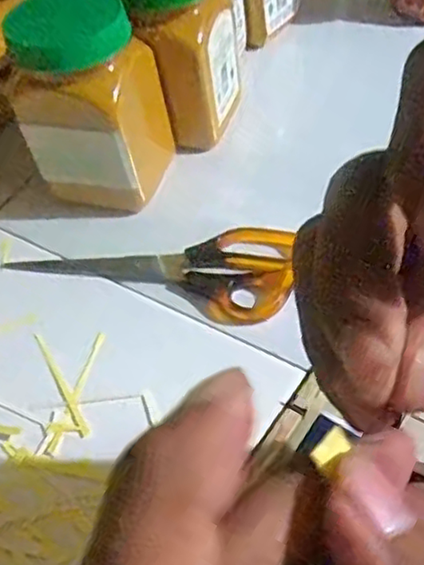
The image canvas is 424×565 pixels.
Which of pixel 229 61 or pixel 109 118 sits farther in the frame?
pixel 229 61

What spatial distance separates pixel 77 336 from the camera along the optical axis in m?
0.351

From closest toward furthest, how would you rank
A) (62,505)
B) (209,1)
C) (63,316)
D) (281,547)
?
1. (281,547)
2. (62,505)
3. (63,316)
4. (209,1)

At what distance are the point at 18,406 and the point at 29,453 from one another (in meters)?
0.029

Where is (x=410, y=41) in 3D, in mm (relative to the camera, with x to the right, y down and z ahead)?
(158, -188, 518)

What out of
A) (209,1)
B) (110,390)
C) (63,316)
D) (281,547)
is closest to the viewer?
(281,547)

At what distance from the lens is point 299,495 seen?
108 mm

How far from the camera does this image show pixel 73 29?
13.69 inches

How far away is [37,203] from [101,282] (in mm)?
85

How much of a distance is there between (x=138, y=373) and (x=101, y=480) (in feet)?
0.199

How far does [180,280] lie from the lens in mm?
367

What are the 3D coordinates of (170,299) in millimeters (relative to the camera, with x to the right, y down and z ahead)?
(-23, 11, 361)

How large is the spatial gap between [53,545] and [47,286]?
155mm

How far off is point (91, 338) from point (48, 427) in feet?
0.183

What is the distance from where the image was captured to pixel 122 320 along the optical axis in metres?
0.356

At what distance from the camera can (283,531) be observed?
10.5 cm

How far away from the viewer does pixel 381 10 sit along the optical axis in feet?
1.719

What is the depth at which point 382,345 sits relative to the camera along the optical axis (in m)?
0.109

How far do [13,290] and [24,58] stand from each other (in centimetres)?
12.2

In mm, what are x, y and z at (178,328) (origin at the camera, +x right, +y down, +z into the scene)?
(-18, 26, 346)

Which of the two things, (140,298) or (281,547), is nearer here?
(281,547)

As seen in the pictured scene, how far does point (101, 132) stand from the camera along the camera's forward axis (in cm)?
36.9

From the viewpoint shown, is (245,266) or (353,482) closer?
(353,482)
